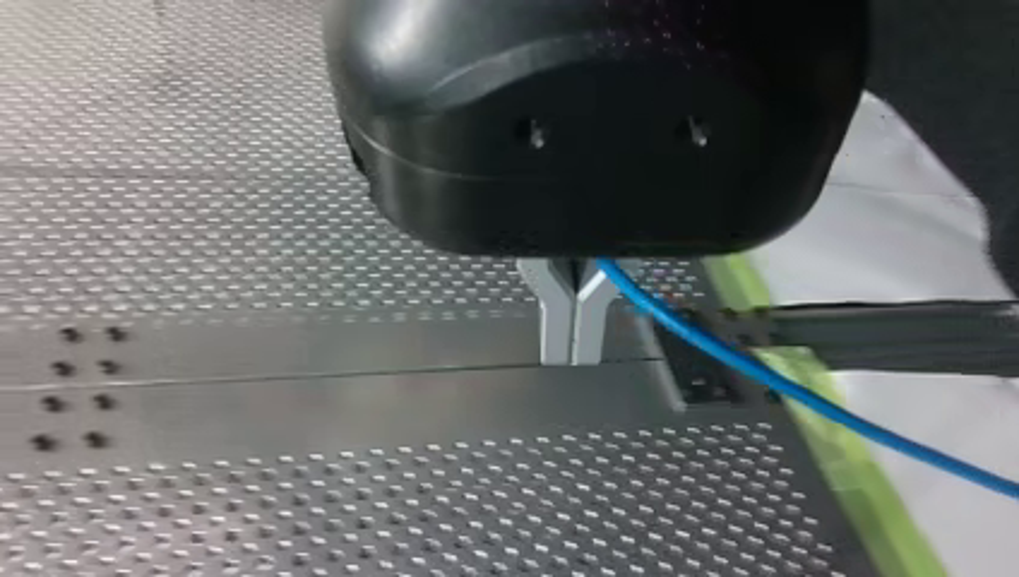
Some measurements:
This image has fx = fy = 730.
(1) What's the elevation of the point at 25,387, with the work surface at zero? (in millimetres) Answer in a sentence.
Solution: It's 0 millimeters up.
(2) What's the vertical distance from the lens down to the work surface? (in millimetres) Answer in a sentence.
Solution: The camera is at 449 millimeters.
